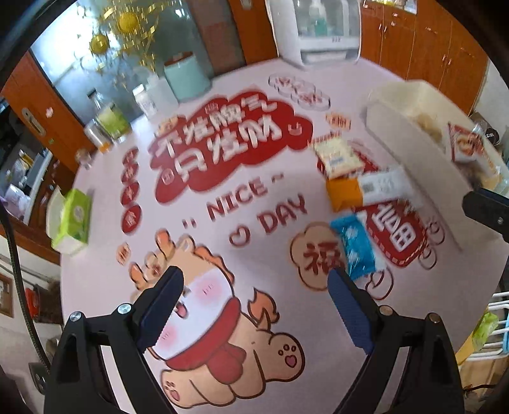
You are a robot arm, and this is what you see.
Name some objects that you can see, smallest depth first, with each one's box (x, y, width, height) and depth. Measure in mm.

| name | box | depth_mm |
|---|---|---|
| blue snack packet | [330, 213, 50, 68] | 188 |
| beige snack packet | [313, 138, 51, 41] | 256 |
| glass bottle | [87, 89, 44, 53] | 370 |
| light blue canister | [164, 52, 47, 50] | 398 |

